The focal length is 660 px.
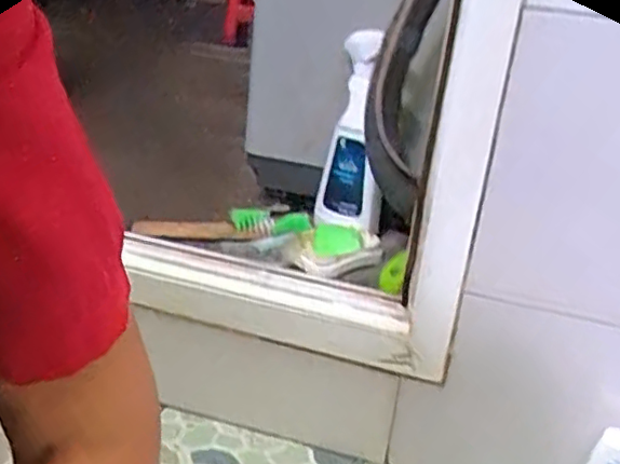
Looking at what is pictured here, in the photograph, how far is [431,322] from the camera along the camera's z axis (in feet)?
2.164

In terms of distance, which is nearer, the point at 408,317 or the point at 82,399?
the point at 82,399

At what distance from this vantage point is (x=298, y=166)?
2.935 feet

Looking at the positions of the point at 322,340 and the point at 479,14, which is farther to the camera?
the point at 322,340

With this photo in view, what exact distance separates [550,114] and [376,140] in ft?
0.932

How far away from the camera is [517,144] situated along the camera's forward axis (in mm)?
544

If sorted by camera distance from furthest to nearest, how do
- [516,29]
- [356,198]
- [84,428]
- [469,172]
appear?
[356,198]
[469,172]
[516,29]
[84,428]

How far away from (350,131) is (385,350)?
11.88 inches

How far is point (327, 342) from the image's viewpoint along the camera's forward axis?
667 millimetres

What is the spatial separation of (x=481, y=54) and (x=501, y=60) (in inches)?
0.99

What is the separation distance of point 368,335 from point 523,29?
12.32 inches

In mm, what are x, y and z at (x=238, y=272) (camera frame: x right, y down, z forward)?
(-80, 45, 735)

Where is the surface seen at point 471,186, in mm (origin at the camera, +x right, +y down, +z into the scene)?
(147, -42, 605)

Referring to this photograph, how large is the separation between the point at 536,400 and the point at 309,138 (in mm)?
424

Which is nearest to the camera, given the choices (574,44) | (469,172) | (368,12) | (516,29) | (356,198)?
(574,44)

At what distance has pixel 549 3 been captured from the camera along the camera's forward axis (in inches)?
18.46

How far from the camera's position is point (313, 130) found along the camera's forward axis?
860mm

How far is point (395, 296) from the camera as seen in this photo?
69.3cm

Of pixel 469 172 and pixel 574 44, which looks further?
pixel 469 172

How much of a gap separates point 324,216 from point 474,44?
14.22 inches

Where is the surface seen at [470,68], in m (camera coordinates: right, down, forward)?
(0.143, -0.146, 0.594)

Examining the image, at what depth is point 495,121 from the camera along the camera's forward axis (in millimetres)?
575

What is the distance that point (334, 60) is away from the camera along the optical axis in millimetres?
809
